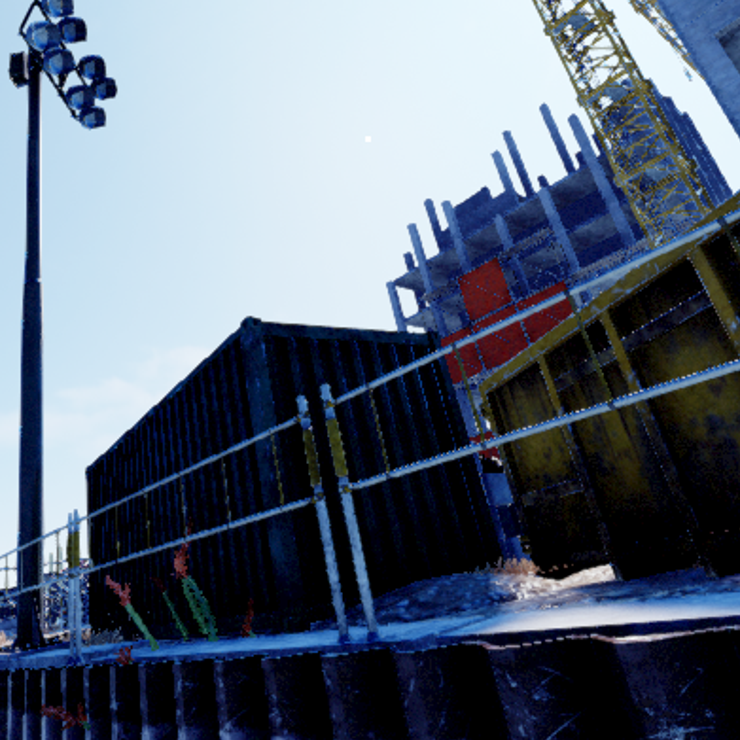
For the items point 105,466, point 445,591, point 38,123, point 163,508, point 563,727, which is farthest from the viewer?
point 38,123

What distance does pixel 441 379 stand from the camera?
22.4ft

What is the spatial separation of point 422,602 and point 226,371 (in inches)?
105

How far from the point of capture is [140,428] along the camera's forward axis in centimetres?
777

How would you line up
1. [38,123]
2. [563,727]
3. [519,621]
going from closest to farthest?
1. [563,727]
2. [519,621]
3. [38,123]

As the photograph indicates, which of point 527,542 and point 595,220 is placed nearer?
point 527,542

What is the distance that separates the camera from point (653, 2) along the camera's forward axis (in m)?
62.2

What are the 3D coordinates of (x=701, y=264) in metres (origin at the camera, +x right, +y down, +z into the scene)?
(1.70, -0.58, 3.38)

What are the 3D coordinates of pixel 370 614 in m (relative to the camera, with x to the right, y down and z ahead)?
(-0.03, 1.26, 3.40)

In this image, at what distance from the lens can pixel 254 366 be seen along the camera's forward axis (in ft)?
17.6

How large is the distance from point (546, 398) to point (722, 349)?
64.0 inches

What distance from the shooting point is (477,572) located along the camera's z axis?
5.93 meters

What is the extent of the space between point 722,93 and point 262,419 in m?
17.3

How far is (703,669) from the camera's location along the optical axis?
217 cm

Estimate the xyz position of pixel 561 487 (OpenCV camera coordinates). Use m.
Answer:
(1.37, 0.83, 4.87)

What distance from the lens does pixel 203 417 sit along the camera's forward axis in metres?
6.32

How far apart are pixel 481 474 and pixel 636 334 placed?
418 cm

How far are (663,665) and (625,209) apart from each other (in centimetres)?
4634

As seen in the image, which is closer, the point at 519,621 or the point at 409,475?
the point at 519,621

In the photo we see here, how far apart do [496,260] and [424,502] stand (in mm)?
42817

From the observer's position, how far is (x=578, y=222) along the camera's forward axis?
4925 cm

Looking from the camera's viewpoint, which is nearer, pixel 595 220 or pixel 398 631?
pixel 398 631

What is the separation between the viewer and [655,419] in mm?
3894
